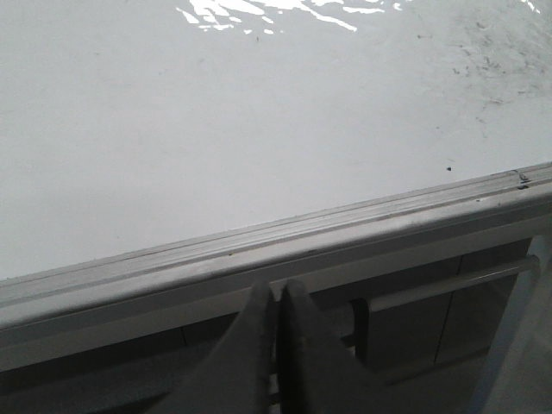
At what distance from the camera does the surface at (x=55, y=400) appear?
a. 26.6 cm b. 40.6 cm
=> a. 26.6 cm
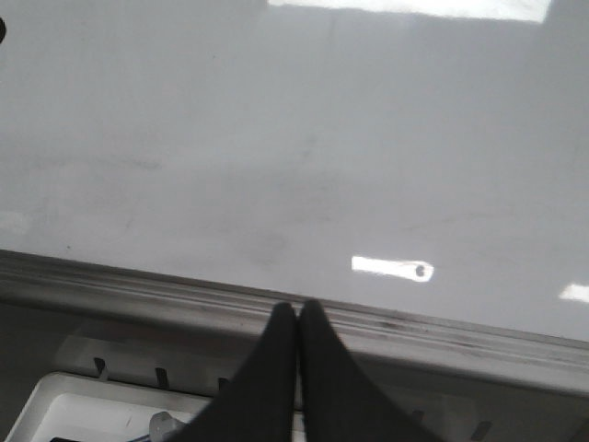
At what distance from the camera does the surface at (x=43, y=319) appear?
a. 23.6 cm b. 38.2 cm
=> a. 23.6 cm
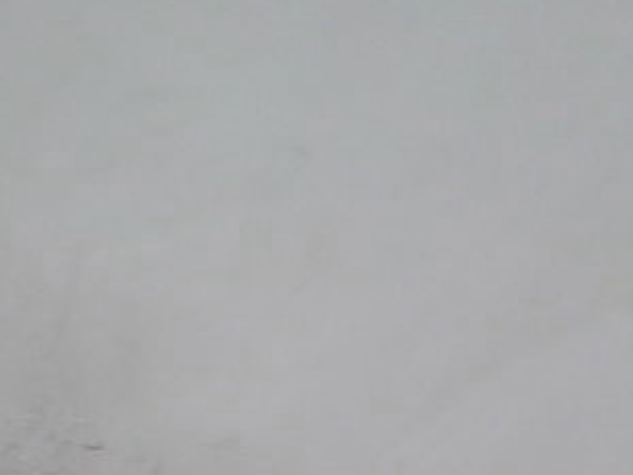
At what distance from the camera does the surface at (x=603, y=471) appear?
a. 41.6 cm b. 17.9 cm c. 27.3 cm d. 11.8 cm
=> c. 27.3 cm
